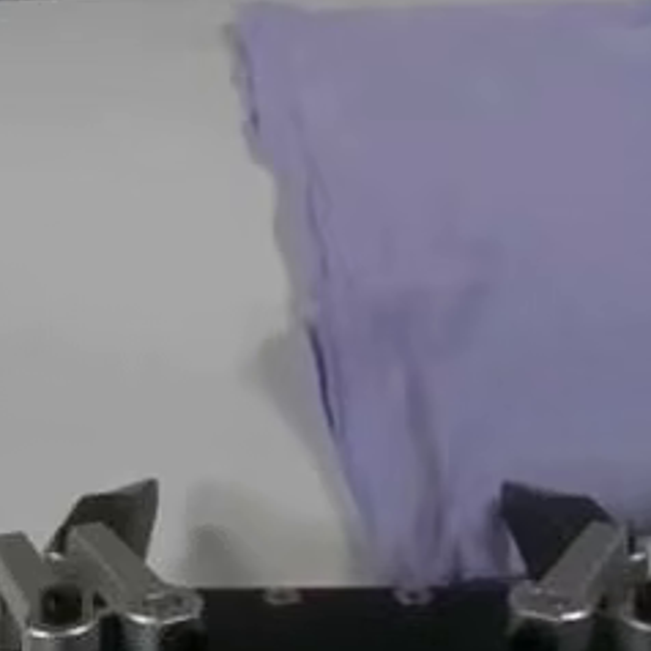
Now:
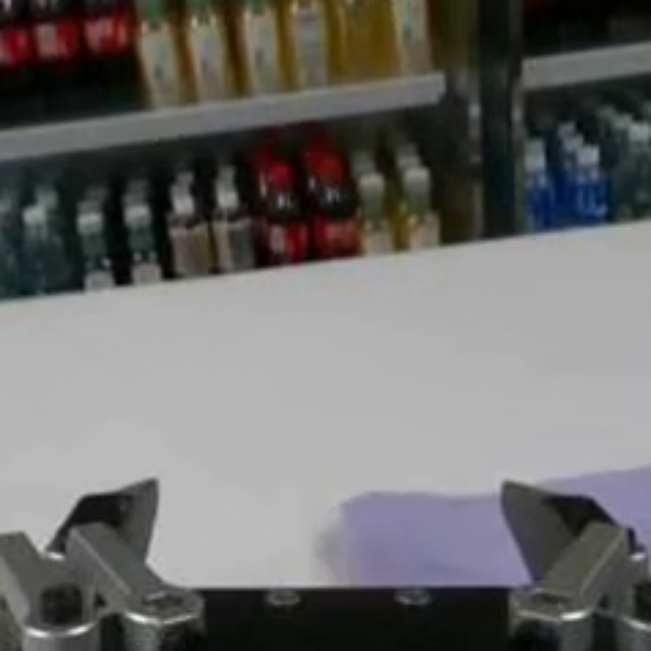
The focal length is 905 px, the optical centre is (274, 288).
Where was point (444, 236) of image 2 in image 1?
hidden
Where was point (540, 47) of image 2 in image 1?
out of view
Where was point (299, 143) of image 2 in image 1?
out of view
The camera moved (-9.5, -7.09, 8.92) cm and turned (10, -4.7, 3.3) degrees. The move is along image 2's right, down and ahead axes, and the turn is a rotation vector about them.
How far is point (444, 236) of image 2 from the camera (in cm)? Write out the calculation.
Match in image 1: hidden, so can't triangulate
Depth: about 142.4 cm
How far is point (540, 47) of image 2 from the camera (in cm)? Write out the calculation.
Match in image 1: out of view, so can't triangulate
Depth: about 131.5 cm
